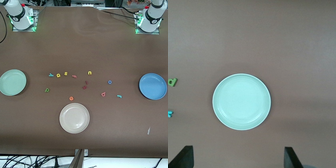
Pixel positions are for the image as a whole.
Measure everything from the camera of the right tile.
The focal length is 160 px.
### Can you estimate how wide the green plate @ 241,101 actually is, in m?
0.199 m

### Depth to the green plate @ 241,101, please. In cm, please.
54.6 cm

